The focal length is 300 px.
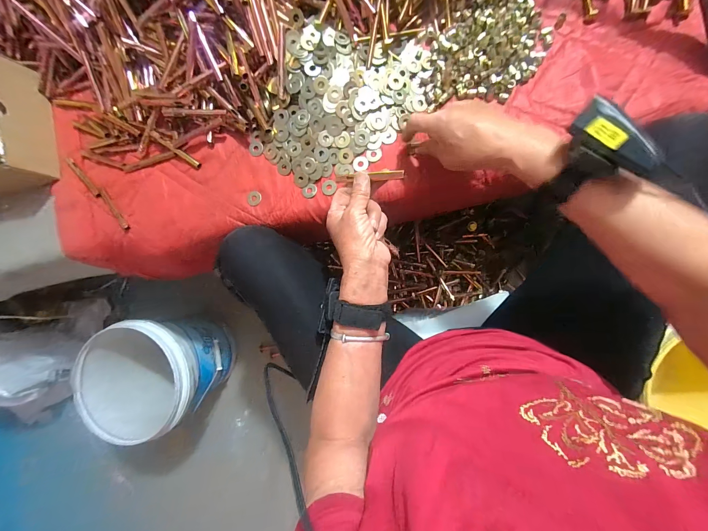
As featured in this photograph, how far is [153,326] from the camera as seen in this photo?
67.0cm

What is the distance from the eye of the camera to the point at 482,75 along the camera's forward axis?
38.5 cm

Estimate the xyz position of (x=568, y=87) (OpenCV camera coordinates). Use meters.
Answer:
(0.269, -0.223, 0.376)

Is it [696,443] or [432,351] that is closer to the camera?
[696,443]

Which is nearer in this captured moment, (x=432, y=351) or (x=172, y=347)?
(x=432, y=351)

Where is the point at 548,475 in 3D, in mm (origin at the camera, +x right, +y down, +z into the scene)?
(131, 141, 202)

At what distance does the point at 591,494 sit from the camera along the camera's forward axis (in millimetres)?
183

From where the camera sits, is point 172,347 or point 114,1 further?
point 172,347

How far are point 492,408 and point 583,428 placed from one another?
0.069 meters

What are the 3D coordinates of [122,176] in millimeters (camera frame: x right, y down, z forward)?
(-370, -141, 479)

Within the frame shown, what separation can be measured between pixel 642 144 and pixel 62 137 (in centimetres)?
76.9

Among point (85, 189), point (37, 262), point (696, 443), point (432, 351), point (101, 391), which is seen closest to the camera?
point (696, 443)

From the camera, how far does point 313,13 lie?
0.403m

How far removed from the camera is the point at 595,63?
37.2 centimetres

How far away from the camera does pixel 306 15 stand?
404 mm

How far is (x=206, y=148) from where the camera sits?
0.452 meters

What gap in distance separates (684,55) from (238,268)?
614 mm

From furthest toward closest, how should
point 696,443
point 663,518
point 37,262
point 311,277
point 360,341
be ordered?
point 37,262 → point 311,277 → point 360,341 → point 696,443 → point 663,518

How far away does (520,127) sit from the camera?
29.4cm

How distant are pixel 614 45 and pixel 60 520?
6.238ft

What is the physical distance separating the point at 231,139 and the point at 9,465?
4.182ft

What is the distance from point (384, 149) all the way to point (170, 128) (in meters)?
0.327

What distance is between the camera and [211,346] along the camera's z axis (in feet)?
2.536
